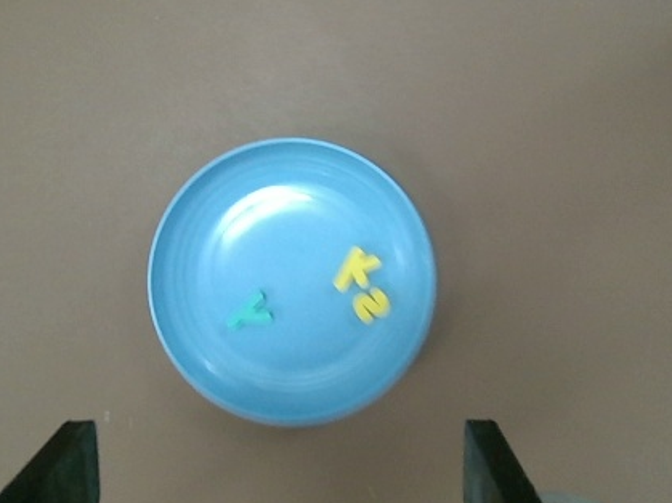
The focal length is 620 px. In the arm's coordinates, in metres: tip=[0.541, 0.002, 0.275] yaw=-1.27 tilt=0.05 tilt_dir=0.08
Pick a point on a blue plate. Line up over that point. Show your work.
Blue plate: at (291, 273)
Spot straight below the gripper: (304, 271)
Gap right in the picture ≈ -0.010 m
Gap up in the picture ≈ -0.001 m
Picture right, in the arm's axes = (cos(yaw), sin(yaw)) = (cos(-1.27), sin(-1.27)) = (0.296, -0.955)
Picture up, in the arm's axes = (-sin(yaw), cos(yaw)) = (0.955, 0.296)
Move = gap right × picture right + gap up × picture up = -0.010 × (0.296, -0.955) + (-0.001) × (0.955, 0.296) = (-0.004, 0.009) m
Goal = tip + move = (0.541, 0.002) + (-0.004, 0.009) = (0.537, 0.011) m
Length of the move = √((-0.004)² + 0.009²) = 0.010 m
Lined up already (within 0.02 m)? 0.010 < 0.02, so yes
